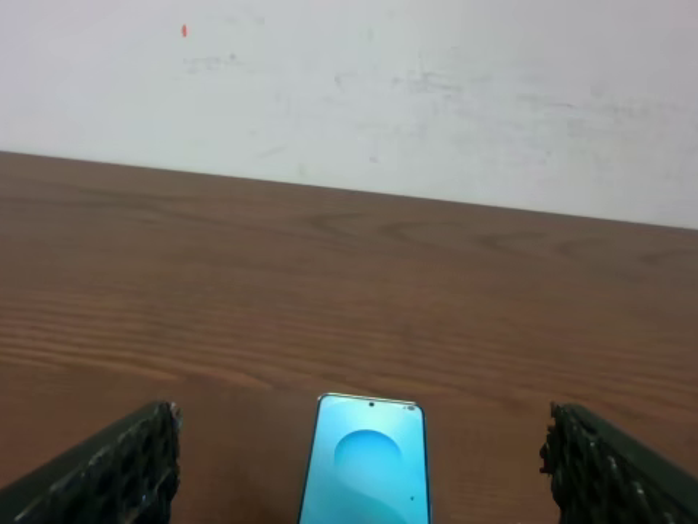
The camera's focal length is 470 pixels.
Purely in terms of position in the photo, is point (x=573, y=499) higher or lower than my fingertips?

lower

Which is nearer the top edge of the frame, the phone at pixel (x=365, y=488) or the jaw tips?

the jaw tips

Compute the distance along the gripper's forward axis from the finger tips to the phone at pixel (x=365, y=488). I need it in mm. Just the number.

107

